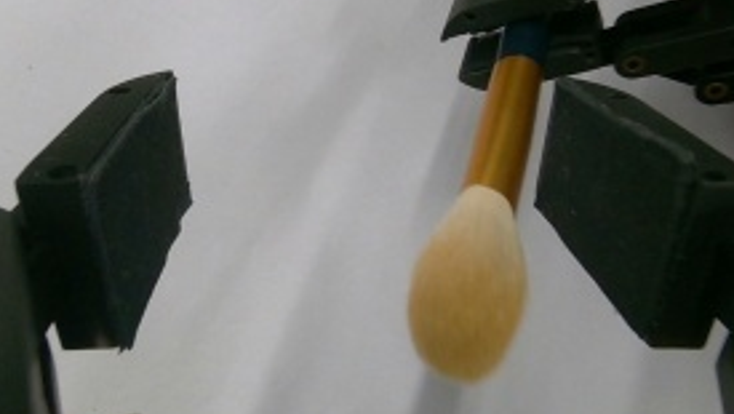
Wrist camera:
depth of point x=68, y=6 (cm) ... 22
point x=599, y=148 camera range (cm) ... 10
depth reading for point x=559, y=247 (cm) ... 22
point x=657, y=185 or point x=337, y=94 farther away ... point x=337, y=94
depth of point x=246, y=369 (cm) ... 20
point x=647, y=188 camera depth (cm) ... 9
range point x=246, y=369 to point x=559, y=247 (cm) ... 12
